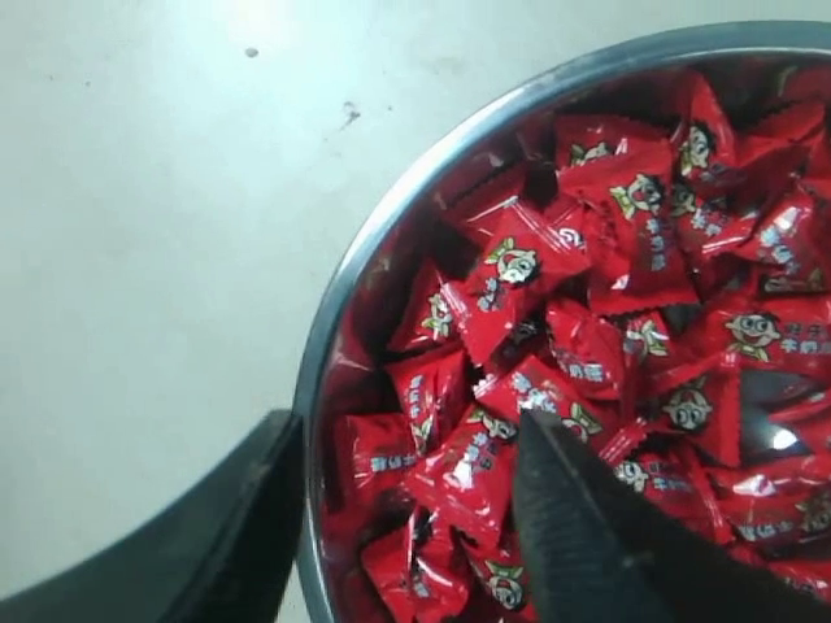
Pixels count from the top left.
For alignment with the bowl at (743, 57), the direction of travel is right.
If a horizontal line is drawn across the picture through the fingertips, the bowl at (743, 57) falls above it.
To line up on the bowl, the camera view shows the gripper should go up.
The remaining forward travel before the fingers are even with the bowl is 7.0 centimetres.
